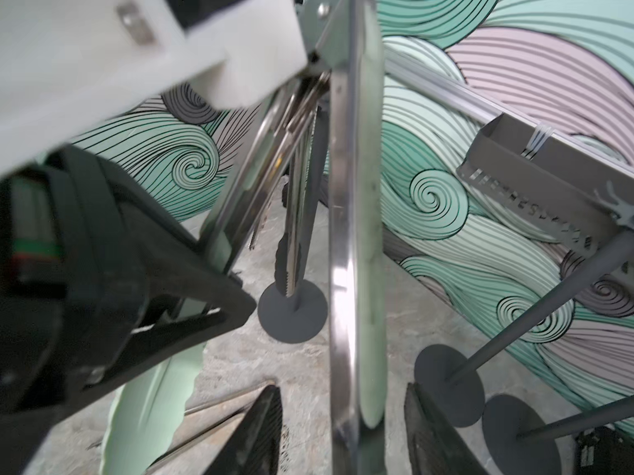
### What direction, left or right, puts the gripper in line with the pole near 609,258?
Right

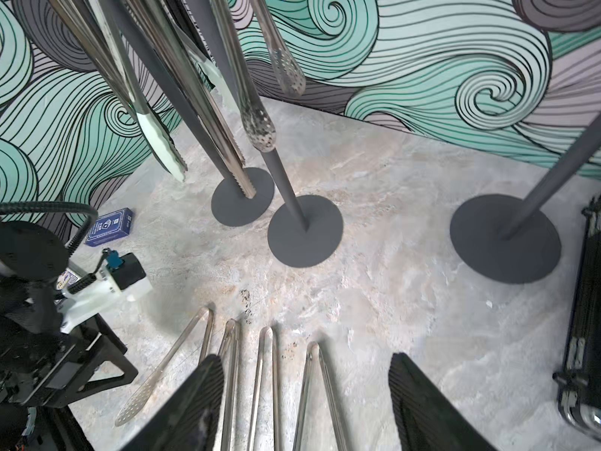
### What direction, left or right, puts the gripper in line with the black case near 588,379?
Right

